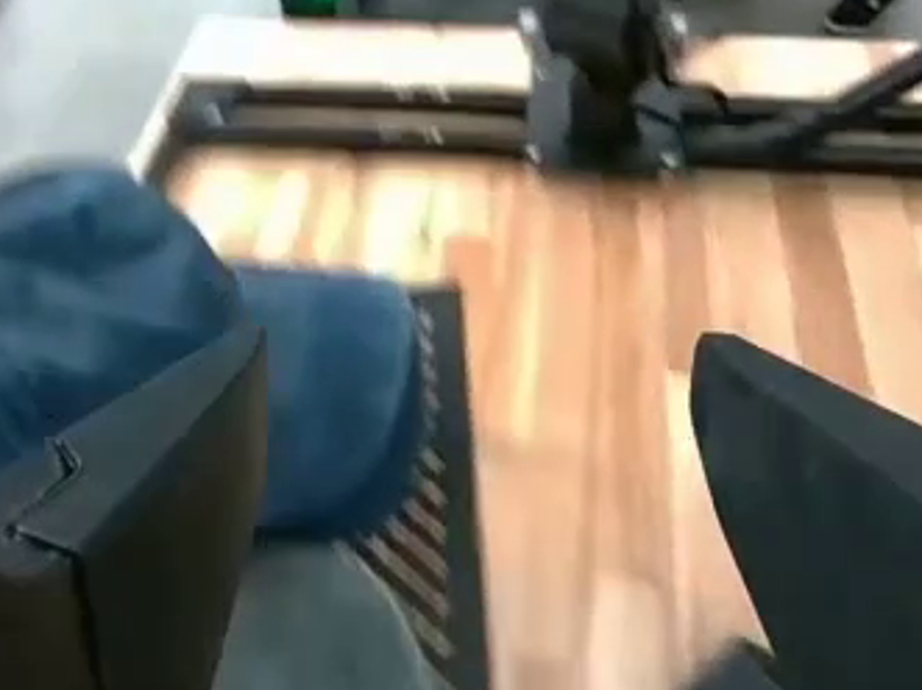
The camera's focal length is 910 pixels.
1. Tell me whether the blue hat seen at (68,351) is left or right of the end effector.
left
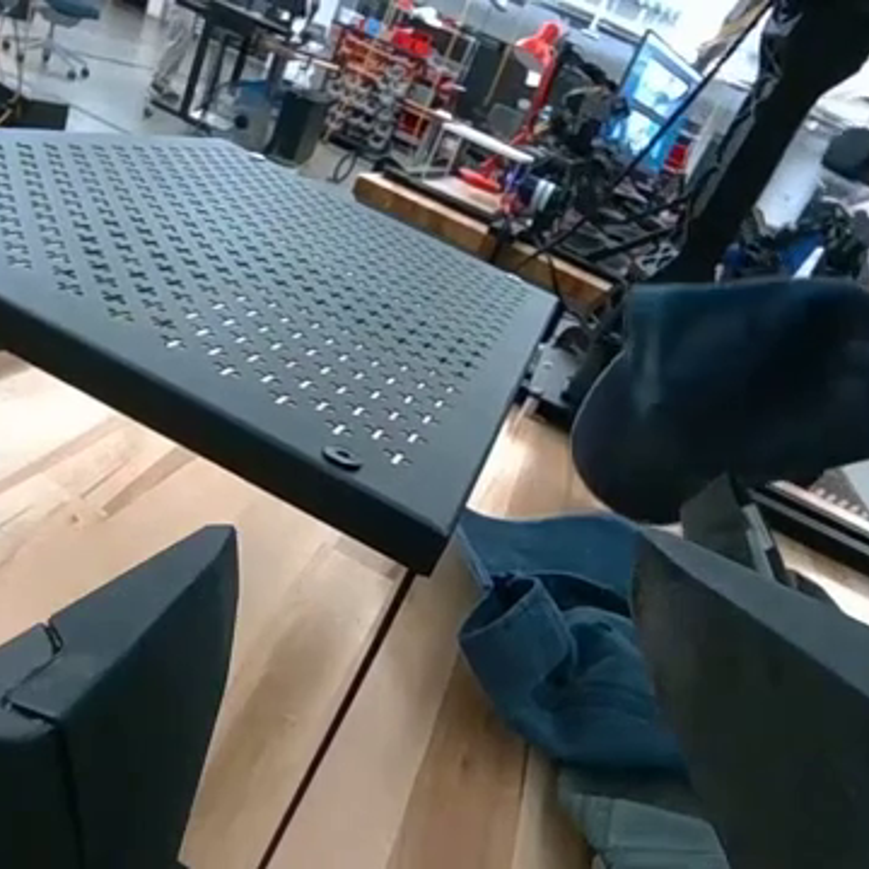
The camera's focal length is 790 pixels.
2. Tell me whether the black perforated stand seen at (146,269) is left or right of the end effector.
left
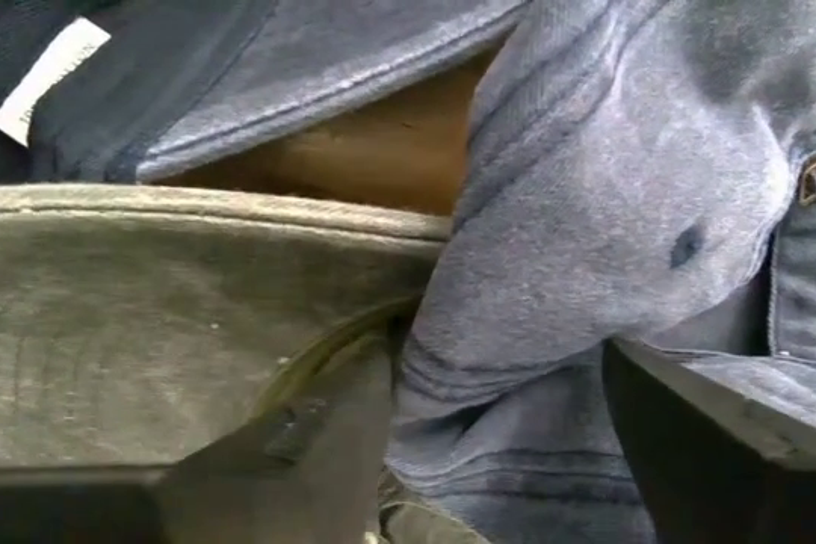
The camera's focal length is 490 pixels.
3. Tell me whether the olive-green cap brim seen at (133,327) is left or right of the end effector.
left
